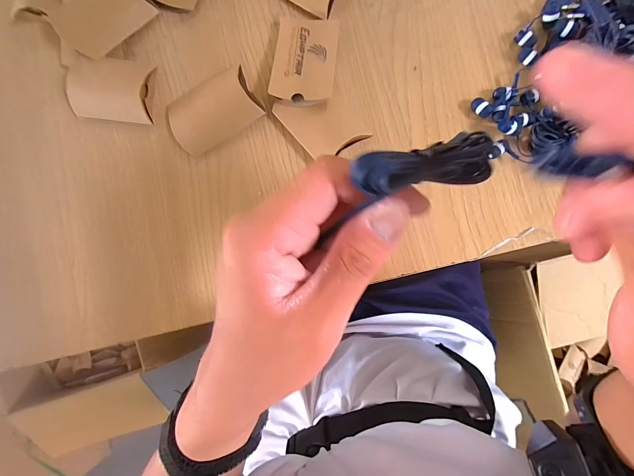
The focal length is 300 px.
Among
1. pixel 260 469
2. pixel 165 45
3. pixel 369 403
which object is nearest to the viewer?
pixel 260 469

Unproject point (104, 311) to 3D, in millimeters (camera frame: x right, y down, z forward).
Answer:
(-212, 74, 297)

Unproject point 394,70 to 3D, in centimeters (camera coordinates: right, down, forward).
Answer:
(7.4, -16.0, 28.5)

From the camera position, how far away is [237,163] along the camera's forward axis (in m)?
0.29

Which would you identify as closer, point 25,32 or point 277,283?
point 277,283

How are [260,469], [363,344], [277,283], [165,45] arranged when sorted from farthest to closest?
[363,344], [165,45], [260,469], [277,283]

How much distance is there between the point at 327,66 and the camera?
0.27 m

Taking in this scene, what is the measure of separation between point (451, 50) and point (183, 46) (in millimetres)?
264

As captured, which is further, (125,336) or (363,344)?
(363,344)

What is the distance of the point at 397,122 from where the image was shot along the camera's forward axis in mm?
282

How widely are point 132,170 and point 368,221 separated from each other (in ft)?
0.92

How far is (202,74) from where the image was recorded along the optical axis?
29.9 centimetres

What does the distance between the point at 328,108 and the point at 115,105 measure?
0.21 metres

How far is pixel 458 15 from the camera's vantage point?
0.927 feet

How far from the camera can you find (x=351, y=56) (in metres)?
0.29

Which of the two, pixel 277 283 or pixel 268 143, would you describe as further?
pixel 268 143

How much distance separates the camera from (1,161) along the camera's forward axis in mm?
300

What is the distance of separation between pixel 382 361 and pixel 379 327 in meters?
0.09

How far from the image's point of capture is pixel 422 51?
0.28 m

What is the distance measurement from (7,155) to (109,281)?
167mm

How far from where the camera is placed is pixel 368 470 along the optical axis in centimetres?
25.6

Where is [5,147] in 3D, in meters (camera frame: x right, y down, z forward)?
(-0.317, -0.092, 0.303)

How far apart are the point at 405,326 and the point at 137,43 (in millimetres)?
494
